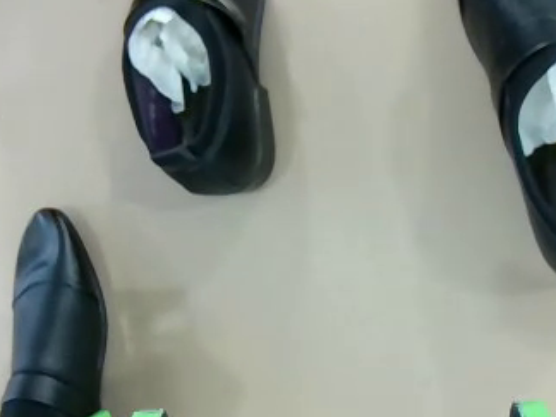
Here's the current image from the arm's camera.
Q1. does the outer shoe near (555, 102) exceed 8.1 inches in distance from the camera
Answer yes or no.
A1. yes

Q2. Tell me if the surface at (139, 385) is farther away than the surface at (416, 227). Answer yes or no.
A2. yes

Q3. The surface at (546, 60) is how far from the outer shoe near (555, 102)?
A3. 1.1 inches

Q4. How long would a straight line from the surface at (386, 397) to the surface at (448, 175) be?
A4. 6.3 inches

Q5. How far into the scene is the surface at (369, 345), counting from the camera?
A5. 16.7 inches

